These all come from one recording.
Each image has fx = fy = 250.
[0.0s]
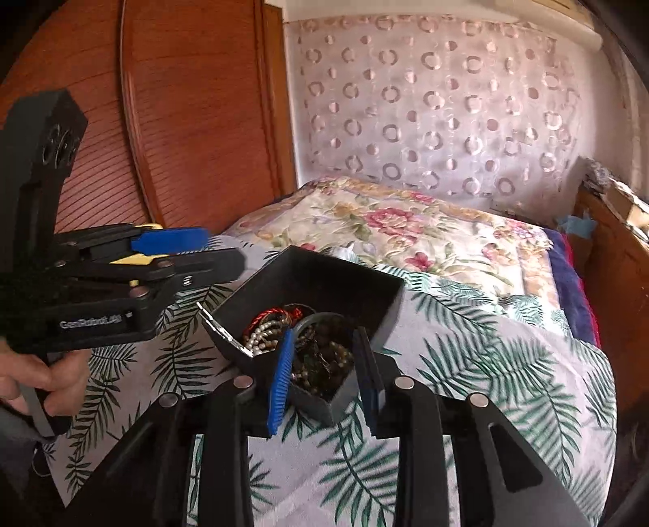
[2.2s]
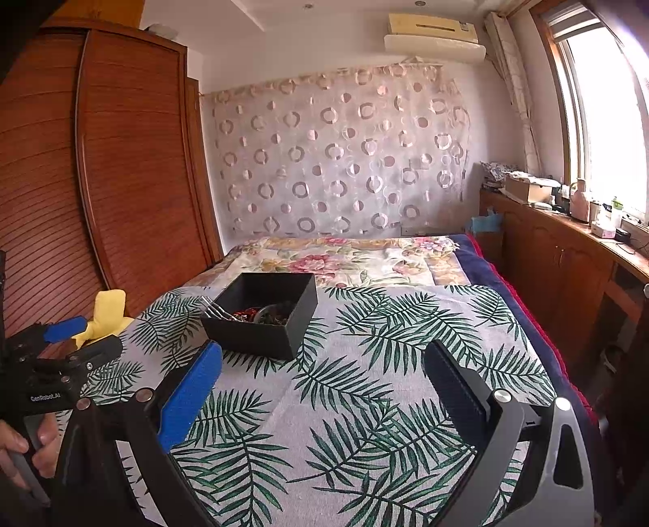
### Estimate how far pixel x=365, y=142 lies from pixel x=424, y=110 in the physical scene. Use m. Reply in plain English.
~0.60 m

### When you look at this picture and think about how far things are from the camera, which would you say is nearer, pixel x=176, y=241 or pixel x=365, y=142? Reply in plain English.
Should be pixel x=176, y=241.

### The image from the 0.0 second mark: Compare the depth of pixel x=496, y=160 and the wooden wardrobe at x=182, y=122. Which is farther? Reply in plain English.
The more distant is pixel x=496, y=160.

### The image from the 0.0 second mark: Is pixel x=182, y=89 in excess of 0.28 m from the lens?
Yes

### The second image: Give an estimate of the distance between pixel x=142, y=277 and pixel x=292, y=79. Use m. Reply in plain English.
Straight line: 1.91 m.

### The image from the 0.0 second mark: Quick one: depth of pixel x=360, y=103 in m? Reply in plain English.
1.61 m, roughly.

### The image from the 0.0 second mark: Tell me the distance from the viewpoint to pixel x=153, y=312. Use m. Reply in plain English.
About 0.08 m.

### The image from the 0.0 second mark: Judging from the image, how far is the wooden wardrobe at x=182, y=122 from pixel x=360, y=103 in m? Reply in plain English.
1.45 m or so.

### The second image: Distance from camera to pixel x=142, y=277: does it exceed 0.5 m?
Yes

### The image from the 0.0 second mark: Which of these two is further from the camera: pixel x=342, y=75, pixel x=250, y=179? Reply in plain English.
It would be pixel x=342, y=75.

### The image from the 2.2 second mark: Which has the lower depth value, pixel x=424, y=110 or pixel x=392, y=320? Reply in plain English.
Pixel x=392, y=320 is closer to the camera.

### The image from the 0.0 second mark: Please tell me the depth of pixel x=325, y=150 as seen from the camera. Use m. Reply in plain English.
Looks like 2.00 m.

